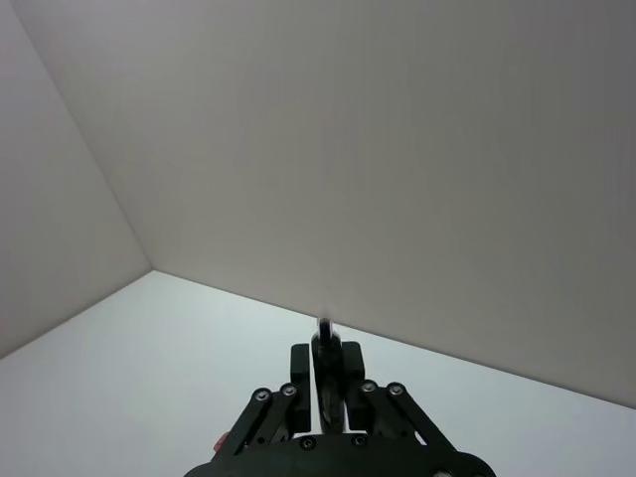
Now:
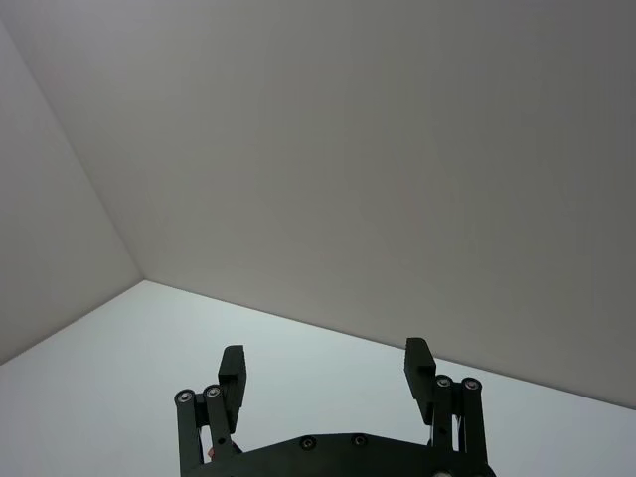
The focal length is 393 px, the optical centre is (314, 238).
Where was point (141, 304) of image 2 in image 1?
[150, 295]
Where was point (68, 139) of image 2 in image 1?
[78, 130]
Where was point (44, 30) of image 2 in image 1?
[54, 20]
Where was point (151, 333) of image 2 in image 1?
[160, 323]
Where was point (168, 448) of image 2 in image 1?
[175, 438]
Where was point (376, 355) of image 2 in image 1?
[382, 350]
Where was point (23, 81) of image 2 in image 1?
[34, 72]
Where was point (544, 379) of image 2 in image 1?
[552, 378]
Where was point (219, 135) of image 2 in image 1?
[227, 127]
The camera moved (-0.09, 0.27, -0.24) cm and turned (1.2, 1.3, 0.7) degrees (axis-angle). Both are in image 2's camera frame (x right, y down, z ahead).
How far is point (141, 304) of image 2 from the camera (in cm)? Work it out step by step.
Same point in image 1: (150, 295)
Lens distortion: small
Without the rotation = (150, 295) rotated by (-1.2, -1.3, -0.7) degrees = (140, 306)
Parallax in y = 306 - 304 = 2 px, too small to triangulate
Depth by eye ~ 76.9 cm
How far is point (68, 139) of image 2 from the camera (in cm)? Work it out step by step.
Same point in image 1: (78, 130)
Lens distortion: small
Without the rotation = (78, 130) rotated by (-1.2, -1.3, -0.7) degrees = (66, 140)
Parallax in x = 66 - 68 = -2 px, too small to triangulate
Depth by eye ~ 75.2 cm
